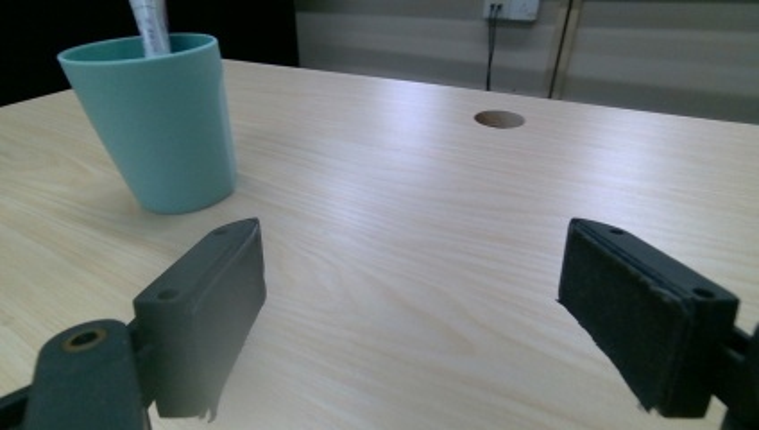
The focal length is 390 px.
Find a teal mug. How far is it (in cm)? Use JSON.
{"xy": [151, 97], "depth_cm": 20.9}
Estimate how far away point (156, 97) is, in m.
0.210
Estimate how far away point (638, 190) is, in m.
0.266
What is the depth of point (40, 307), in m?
0.193
